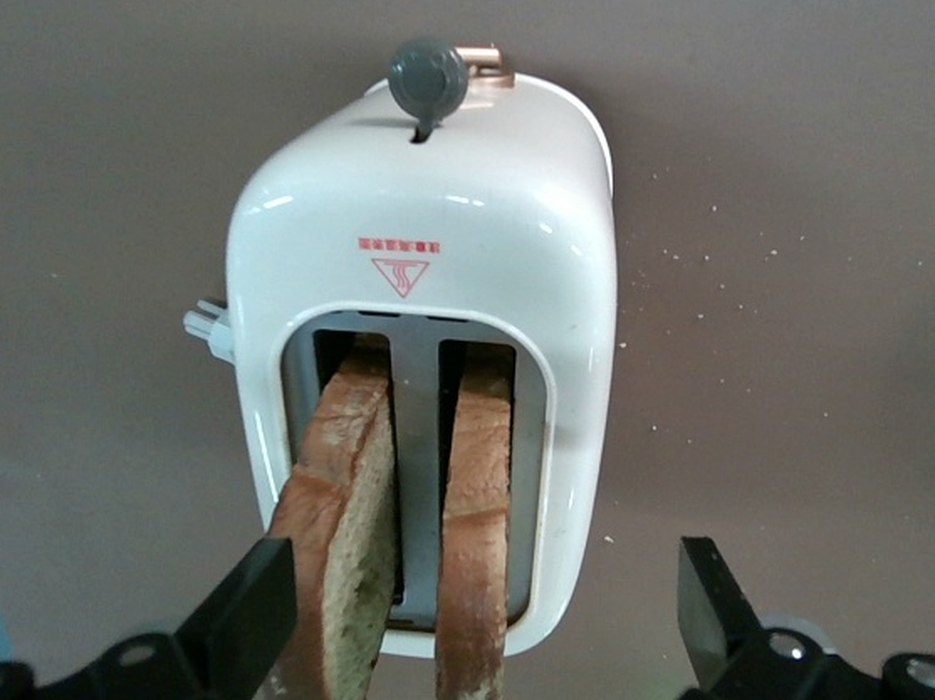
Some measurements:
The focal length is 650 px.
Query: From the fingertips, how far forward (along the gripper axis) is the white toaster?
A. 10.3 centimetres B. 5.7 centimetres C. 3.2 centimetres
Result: C
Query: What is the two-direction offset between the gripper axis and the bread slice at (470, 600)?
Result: Left: 0.5 centimetres; down: 1.6 centimetres.
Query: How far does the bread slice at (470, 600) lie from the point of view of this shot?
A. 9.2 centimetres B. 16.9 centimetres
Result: B
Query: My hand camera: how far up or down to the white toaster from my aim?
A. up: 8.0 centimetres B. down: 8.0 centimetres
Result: A
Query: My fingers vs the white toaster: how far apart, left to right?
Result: Left: 0.7 centimetres.
